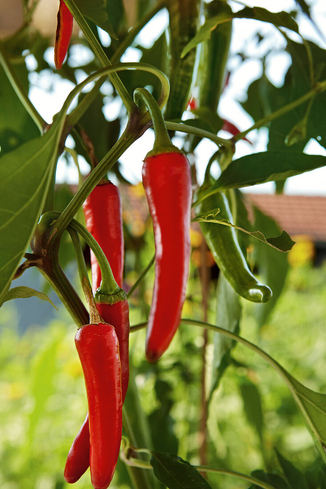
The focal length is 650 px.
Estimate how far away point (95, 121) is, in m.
0.484
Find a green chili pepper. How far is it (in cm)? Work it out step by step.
Location: (230, 250)
Edges: (204, 199), (255, 302)
Size in pixels = sqrt((255 - 204)^2 + (302 - 199)^2) = 115 px
True size ≈ 6.0 cm
Distance from the camera = focal length * true size / size in pixels = 650 * 6.0 / 115 = 33.9 cm
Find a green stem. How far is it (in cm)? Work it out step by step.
Location: (93, 181)
Edges: (51, 238), (130, 132)
Size in pixels = sqrt((130 - 51)^2 + (238 - 132)^2) = 132 px
True size ≈ 6.2 cm
Distance from the camera = focal length * true size / size in pixels = 650 * 6.2 / 132 = 30.5 cm
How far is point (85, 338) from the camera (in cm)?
28.9
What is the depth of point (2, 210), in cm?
26.6
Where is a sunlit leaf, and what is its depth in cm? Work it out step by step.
Location: (241, 14)
Edges: (183, 49), (288, 14)
Size in pixels = sqrt((288 - 183)^2 + (49 - 14)^2) = 111 px
True size ≈ 6.2 cm
Distance from the camera = focal length * true size / size in pixels = 650 * 6.2 / 111 = 36.3 cm
